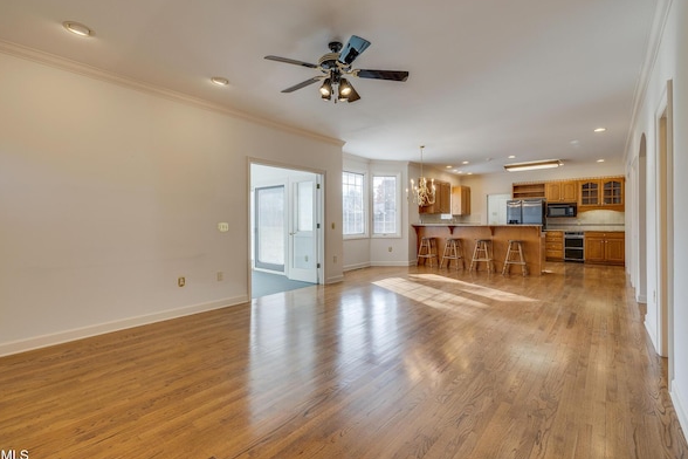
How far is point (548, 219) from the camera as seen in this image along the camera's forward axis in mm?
9564

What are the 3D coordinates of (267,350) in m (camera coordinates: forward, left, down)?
(3.00, 0.69, 1.09)

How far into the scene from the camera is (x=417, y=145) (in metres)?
6.64

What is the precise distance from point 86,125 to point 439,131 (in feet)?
15.9

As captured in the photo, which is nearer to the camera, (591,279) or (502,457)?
(502,457)

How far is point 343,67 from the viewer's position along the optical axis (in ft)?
9.19

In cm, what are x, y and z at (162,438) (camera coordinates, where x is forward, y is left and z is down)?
(179, 98, 113)

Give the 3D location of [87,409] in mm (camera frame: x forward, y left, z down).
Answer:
(2075, 1612, 1126)

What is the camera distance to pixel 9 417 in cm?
198

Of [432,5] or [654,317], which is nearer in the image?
[432,5]

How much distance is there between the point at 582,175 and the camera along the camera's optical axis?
9.01 meters

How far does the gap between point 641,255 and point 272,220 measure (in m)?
6.39

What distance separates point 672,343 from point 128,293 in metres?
4.75

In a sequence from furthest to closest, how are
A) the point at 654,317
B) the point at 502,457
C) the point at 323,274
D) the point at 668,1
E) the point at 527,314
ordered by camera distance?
the point at 323,274 → the point at 527,314 → the point at 654,317 → the point at 668,1 → the point at 502,457

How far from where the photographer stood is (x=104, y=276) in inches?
134

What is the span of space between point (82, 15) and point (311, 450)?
3.34m

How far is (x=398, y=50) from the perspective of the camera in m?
2.96

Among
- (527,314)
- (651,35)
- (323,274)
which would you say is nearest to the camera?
(651,35)

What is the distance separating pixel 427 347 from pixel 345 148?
480 centimetres

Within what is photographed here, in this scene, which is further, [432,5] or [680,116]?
[432,5]

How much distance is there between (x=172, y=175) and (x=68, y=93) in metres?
1.18

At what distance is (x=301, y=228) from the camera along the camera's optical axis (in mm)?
6522

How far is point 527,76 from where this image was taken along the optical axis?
3.50m
